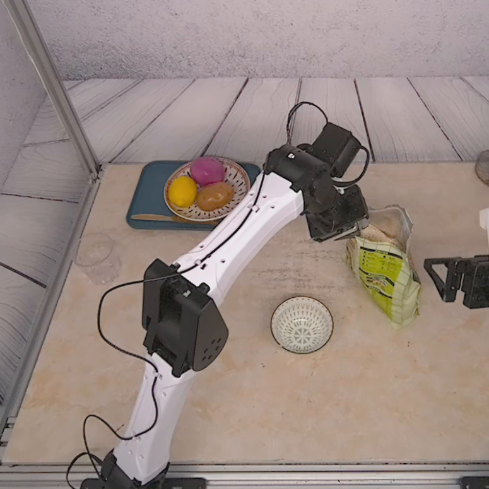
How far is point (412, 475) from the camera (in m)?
0.790
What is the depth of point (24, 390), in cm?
87.7
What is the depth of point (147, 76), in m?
1.078
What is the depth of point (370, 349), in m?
0.918
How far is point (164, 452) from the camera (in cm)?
65.6
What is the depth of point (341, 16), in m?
0.973
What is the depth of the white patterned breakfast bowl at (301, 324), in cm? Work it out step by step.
Endpoints: (279, 346), (323, 302)
Real size ≈ 11.8 cm
Size in the image = sqrt((323 - 279)^2 + (346 - 302)^2) = 62 px
Focal length ≈ 480 px
Distance = focal length * real size / size in the image = 480 * 11.8 / 62 = 91.4 cm
